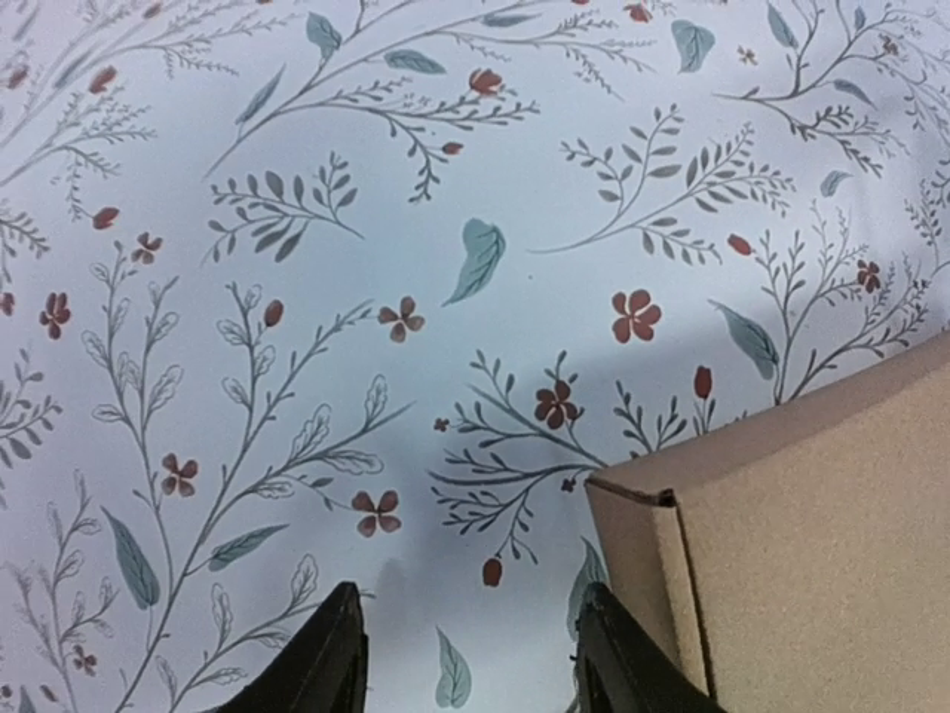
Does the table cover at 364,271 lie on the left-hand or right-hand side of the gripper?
Left.
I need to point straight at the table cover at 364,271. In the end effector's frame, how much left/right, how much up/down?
1.2 inches left; 1.8 inches up.
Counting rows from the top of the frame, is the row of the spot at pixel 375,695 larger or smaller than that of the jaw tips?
Larger.
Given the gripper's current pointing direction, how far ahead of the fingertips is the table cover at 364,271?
3.1 inches.
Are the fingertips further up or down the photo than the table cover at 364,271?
Down.
